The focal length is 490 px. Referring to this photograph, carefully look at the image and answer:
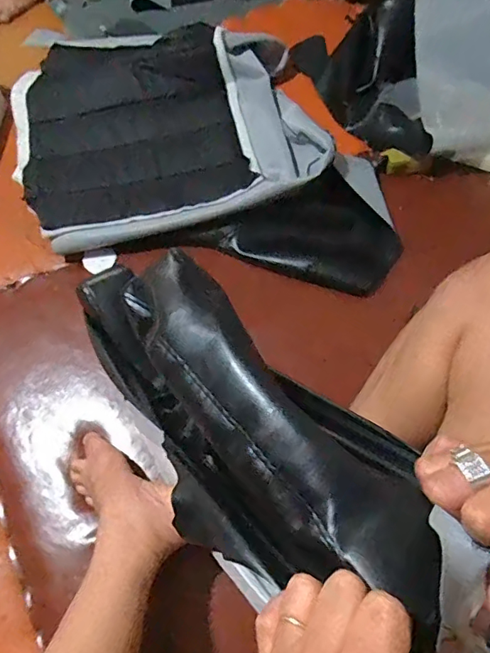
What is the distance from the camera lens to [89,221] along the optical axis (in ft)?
2.829

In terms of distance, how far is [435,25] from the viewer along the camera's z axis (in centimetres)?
92.5

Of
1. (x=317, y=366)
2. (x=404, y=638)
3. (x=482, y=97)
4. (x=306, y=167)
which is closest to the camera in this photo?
(x=404, y=638)

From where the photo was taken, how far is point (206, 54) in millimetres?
919

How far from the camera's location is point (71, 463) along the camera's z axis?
2.268 ft

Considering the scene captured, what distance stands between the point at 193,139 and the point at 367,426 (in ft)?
2.256

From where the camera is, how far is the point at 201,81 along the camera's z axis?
0.916 m

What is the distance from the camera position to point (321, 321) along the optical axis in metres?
0.796

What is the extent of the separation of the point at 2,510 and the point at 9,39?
3.448 ft

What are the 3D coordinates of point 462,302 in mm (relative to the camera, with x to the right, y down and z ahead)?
(205, -23, 465)

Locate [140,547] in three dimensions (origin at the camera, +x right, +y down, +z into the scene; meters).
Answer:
(-0.114, 0.240, 0.536)

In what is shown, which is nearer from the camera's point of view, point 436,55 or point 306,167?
point 306,167

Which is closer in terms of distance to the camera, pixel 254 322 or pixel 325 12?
pixel 254 322

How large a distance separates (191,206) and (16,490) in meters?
0.514

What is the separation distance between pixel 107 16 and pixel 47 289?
74.4 centimetres

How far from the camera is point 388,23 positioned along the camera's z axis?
958mm

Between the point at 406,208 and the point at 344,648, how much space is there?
2.626 feet

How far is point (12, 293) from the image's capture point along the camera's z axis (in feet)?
2.775

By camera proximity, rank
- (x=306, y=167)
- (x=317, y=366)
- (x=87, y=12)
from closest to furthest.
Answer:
(x=317, y=366) < (x=306, y=167) < (x=87, y=12)

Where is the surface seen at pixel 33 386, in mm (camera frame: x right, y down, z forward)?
(-329, 93, 768)

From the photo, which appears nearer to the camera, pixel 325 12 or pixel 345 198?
pixel 345 198

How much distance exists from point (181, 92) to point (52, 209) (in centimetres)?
32.0

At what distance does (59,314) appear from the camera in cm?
81.5
